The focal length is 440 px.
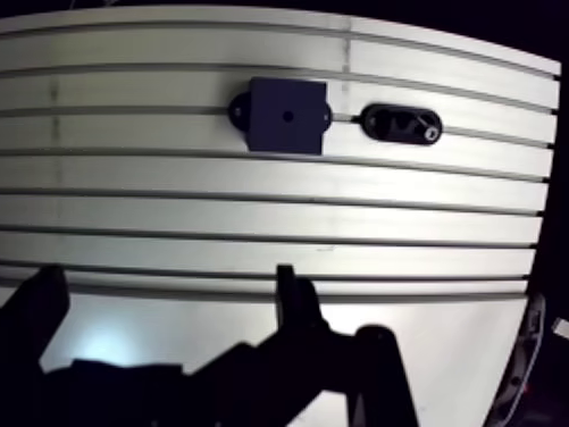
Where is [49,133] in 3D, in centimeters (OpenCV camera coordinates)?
(-28.2, -9.9, 46.5)

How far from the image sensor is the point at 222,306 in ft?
1.752

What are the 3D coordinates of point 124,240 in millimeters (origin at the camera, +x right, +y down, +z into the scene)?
(-196, 32, 510)

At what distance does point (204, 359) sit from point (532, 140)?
548 millimetres

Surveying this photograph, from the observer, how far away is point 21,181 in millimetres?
474

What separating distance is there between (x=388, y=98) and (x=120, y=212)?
35.2 cm

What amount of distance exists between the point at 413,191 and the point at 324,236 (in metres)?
0.129

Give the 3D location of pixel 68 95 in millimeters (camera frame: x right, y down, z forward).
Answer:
(-253, -142, 457)

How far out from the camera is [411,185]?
53.4 centimetres

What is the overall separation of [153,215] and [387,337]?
43.3cm

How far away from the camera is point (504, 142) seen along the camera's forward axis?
53.4 centimetres

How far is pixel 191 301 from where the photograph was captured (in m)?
0.528

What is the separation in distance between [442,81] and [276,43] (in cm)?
21.1

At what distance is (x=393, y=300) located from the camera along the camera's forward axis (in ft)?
1.864

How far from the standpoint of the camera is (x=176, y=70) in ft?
1.535

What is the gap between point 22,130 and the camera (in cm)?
45.9

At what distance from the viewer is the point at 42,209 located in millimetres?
487

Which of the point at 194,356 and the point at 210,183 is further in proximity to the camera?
the point at 194,356

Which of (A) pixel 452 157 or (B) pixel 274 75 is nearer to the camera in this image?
(B) pixel 274 75

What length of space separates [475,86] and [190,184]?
0.382 m
